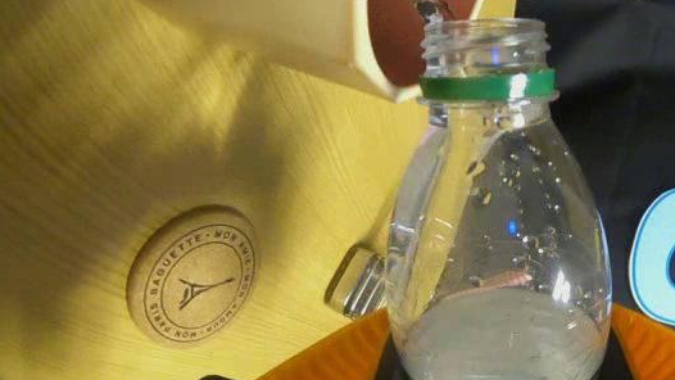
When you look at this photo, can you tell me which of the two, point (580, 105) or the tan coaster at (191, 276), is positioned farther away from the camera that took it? point (580, 105)
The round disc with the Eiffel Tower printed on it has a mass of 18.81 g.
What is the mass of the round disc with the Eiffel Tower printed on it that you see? 18.81 g
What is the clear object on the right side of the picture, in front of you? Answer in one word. Bottle
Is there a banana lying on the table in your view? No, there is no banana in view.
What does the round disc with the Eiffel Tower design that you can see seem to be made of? Cork
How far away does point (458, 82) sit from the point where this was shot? 82 millimeters
